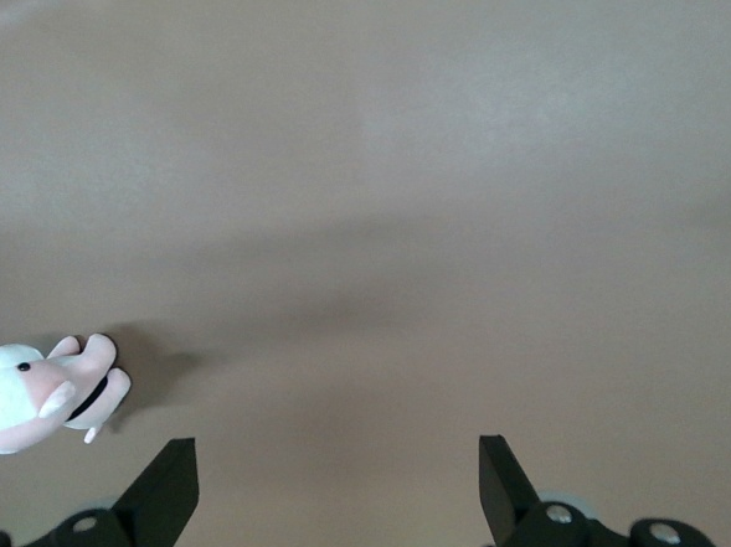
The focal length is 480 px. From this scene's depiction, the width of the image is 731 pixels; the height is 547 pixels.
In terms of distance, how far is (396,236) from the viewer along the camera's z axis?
562 mm

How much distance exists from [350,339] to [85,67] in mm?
455

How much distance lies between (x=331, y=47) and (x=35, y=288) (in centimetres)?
50.1

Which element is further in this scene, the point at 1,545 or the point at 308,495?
the point at 308,495

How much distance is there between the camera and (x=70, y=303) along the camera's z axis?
0.642m

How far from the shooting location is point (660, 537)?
0.306 feet

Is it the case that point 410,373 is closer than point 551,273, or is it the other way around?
point 551,273

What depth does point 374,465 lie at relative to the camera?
0.635 meters

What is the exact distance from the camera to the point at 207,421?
0.654 meters

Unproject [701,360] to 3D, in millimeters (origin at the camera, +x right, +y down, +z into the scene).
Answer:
(388, 100, 545)

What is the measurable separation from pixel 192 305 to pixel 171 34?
0.324 meters

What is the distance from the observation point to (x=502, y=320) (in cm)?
56.7

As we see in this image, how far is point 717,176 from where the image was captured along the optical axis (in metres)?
0.500

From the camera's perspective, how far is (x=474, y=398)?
59.4cm

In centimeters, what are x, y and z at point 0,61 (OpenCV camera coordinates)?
(-44.2, -25.7, 57.9)

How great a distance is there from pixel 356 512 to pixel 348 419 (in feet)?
0.462

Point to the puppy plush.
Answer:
(40, 398)

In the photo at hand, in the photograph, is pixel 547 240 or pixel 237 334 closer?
pixel 547 240
